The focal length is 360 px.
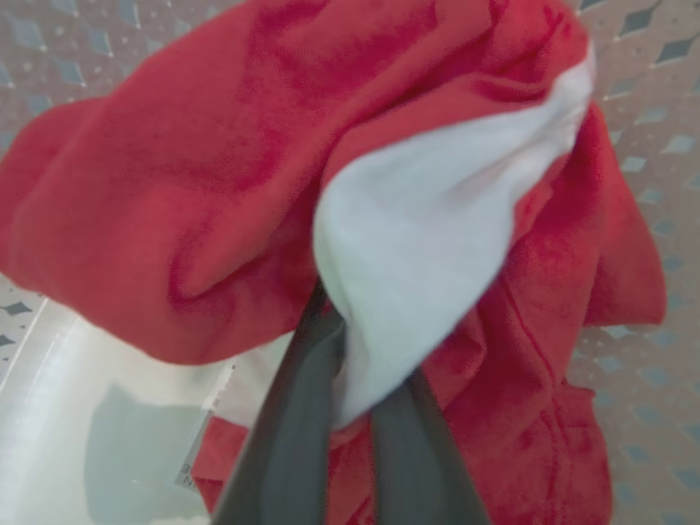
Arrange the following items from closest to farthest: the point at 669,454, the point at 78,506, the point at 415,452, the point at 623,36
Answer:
the point at 415,452
the point at 623,36
the point at 669,454
the point at 78,506

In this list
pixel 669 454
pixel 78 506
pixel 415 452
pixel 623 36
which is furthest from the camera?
pixel 78 506

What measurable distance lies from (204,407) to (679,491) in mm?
161

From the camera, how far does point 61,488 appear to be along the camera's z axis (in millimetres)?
131

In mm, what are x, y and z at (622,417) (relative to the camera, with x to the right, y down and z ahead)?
(98, 56, 129)

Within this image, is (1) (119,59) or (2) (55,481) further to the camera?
(2) (55,481)

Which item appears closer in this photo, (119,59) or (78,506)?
(119,59)

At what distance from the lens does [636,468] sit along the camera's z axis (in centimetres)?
12.0

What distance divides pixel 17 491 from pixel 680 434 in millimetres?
229

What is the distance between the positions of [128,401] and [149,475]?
1.22 inches

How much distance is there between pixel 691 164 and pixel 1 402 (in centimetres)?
23.1

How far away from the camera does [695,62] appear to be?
0.085m

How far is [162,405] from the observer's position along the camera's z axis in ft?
0.462

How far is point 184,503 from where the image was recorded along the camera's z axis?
5.53 inches

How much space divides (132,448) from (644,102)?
0.696 feet

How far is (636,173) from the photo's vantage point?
11.5 centimetres

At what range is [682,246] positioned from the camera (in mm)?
116

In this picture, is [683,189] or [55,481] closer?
[683,189]

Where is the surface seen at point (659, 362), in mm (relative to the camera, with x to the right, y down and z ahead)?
(105, 34, 121)

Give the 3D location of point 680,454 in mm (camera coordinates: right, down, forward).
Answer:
(102, 59, 108)

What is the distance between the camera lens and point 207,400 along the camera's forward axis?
14.1cm

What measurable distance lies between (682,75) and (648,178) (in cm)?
3.4

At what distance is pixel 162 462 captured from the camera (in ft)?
0.461
